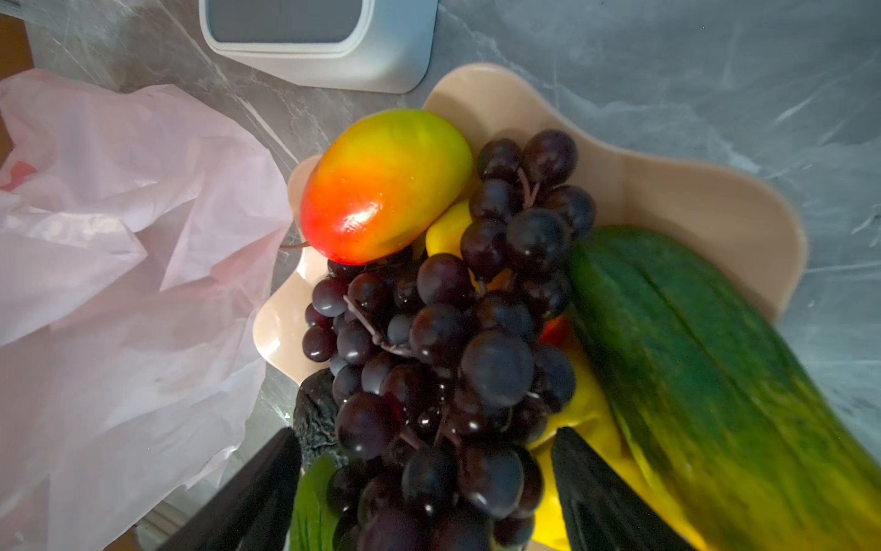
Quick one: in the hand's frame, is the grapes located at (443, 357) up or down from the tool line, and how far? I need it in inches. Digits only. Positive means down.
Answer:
-1.0
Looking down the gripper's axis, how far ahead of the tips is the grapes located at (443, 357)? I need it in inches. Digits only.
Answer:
0.3
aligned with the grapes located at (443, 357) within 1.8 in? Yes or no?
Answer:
yes
